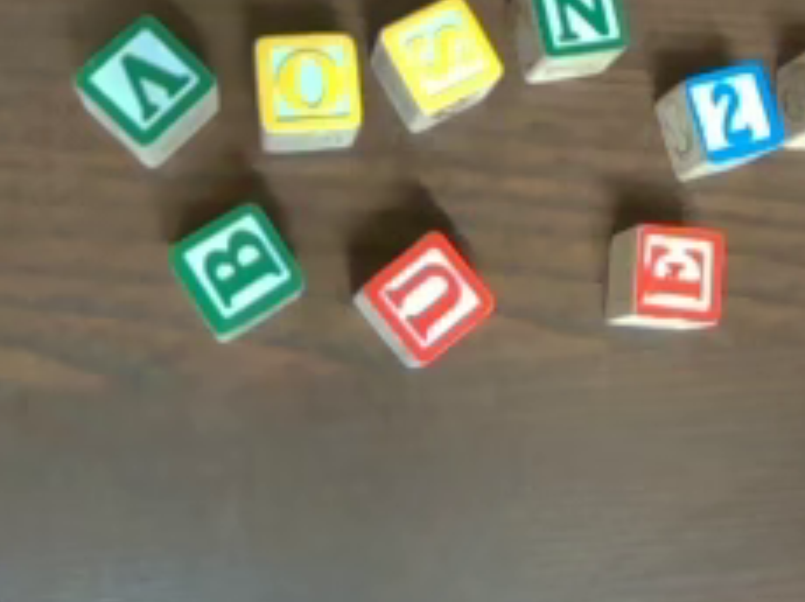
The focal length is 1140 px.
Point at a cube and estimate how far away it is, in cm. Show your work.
Position in the image: (148, 85)
Edges: (106, 48), (190, 132)
Span in the image = sqrt((190 - 106)^2 + (132 - 48)^2) = 119 px
Physical span ≈ 3.4 cm
Depth = focal length * physical span / span in the image = 1140 * 3.4 / 119 = 32.6 cm
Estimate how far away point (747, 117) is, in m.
0.38
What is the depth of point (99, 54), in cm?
33.1
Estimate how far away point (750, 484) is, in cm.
39.2
